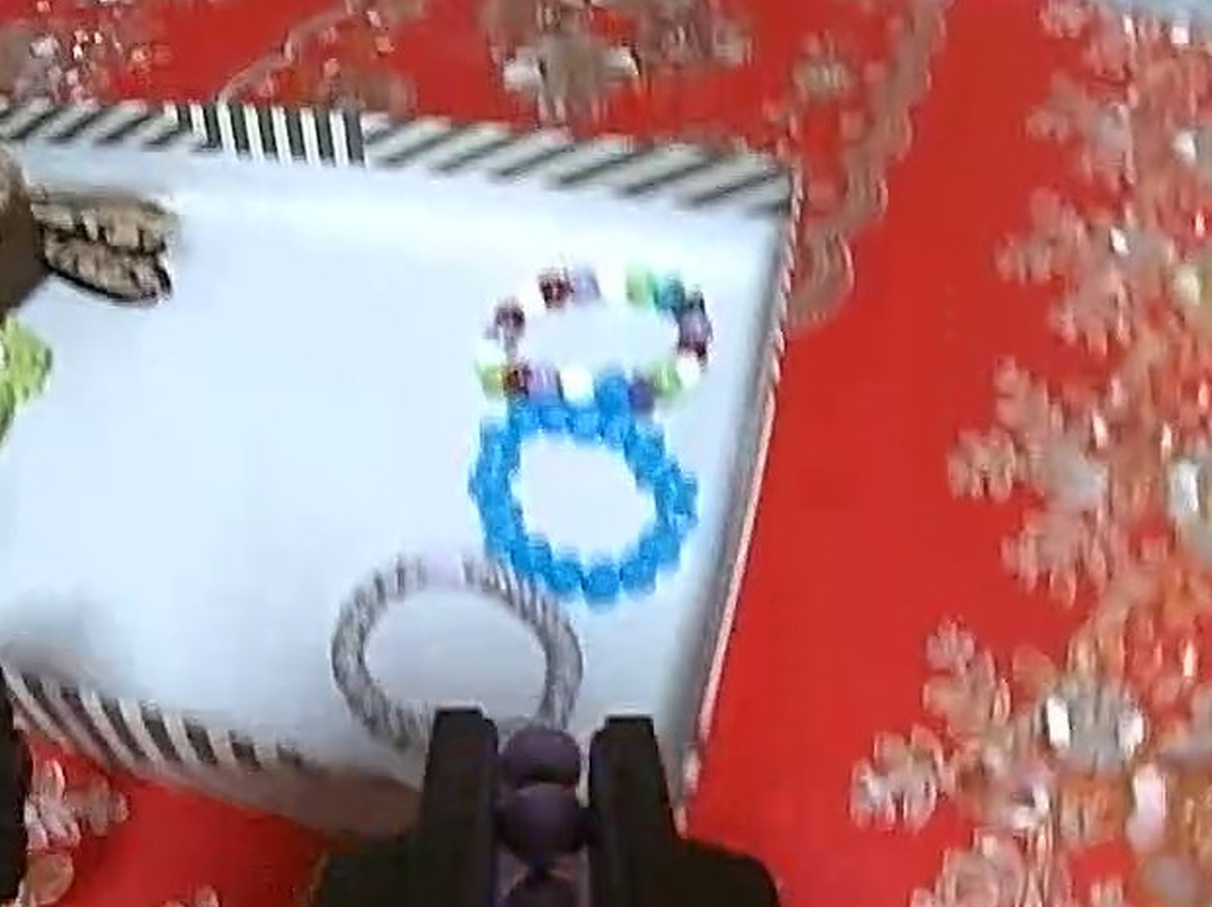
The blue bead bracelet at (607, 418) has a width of 5.4 cm.
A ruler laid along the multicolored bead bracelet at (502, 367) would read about 6.7 cm.
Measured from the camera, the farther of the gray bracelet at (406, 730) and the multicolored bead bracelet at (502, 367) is the multicolored bead bracelet.
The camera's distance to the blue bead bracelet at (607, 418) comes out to 33.0 cm.
